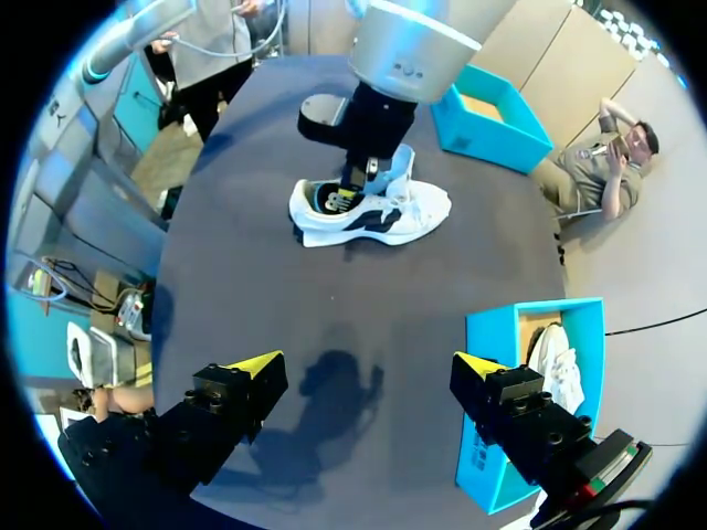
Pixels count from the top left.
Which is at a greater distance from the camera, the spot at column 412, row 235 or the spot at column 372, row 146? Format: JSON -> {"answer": "spot at column 412, row 235"}
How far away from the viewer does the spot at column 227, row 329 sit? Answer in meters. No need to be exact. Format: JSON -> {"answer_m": 0.35}
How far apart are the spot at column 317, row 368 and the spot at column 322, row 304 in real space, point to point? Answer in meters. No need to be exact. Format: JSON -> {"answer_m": 0.11}
